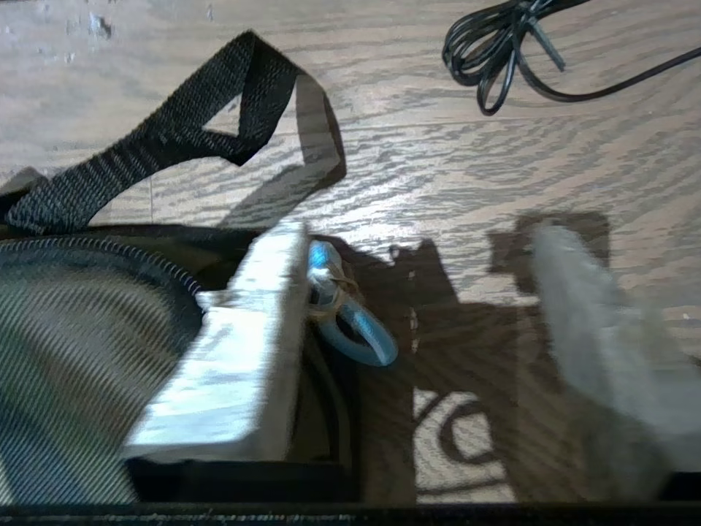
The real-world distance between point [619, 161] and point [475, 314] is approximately twelve centimetres.
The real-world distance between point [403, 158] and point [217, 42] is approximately fourteen centimetres.
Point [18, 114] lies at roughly thirty-two centimetres from the camera.
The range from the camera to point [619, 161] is twenty-five centimetres.
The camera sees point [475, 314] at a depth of twenty-seven centimetres.
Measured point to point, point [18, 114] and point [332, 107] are twenty-one centimetres apart.
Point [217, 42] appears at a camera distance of twenty-nine centimetres.
